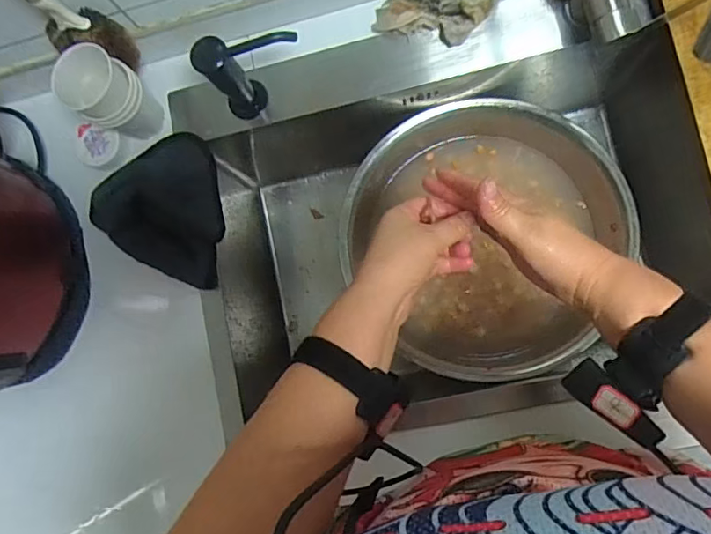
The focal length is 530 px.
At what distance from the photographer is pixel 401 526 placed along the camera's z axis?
22.6 cm

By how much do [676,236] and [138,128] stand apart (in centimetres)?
65.6

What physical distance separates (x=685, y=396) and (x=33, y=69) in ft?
2.350

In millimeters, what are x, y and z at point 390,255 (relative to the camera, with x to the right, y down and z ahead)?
(26, -9, 396)

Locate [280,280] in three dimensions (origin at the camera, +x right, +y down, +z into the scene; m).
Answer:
(-0.111, 0.020, 0.773)

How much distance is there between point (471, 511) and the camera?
22.4 centimetres

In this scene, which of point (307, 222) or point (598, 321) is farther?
point (307, 222)

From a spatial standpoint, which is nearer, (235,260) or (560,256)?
(560,256)

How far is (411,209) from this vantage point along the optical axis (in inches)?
17.37

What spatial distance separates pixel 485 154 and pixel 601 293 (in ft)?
1.194

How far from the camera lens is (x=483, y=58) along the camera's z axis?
87.8 centimetres

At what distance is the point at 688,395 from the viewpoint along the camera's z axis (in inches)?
13.27

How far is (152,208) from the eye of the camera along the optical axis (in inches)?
21.94

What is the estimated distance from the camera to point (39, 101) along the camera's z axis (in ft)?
2.050

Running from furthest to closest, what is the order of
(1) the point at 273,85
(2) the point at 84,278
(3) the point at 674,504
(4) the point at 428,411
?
(1) the point at 273,85 > (4) the point at 428,411 > (2) the point at 84,278 > (3) the point at 674,504

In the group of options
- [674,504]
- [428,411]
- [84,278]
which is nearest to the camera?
[674,504]

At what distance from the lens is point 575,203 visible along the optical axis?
0.679m

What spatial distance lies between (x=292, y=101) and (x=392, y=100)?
8.31 inches

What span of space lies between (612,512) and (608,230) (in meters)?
0.488

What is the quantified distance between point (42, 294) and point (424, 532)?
1.611 ft

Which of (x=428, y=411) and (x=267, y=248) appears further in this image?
(x=267, y=248)

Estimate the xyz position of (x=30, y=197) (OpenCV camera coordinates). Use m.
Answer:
(-0.334, -0.071, 0.539)

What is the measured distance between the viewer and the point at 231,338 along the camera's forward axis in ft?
1.988
